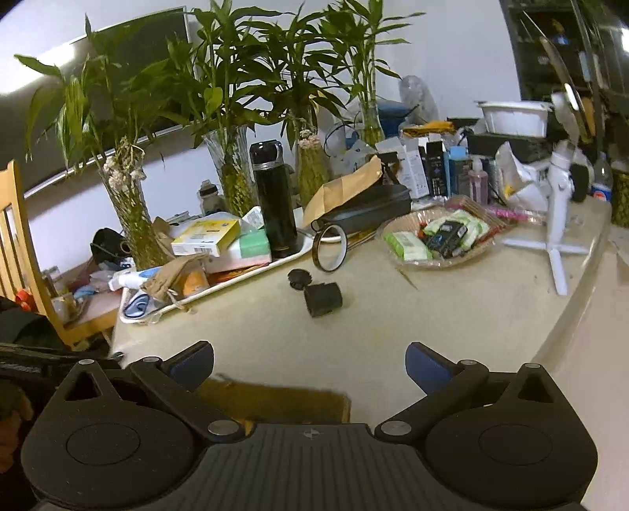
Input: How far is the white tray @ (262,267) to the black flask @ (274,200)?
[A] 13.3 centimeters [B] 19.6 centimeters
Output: [A] 13.3 centimeters
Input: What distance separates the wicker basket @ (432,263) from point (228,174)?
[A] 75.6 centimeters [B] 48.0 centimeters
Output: [B] 48.0 centimeters
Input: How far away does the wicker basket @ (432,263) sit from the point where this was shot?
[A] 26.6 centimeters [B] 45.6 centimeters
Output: [B] 45.6 centimeters
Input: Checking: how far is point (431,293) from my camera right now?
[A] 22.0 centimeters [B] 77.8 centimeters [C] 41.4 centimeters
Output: [C] 41.4 centimeters
